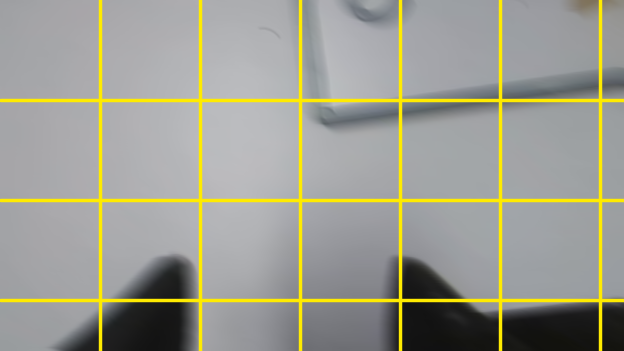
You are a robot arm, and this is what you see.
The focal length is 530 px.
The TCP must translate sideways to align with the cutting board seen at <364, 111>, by 4.7 centimeters right.
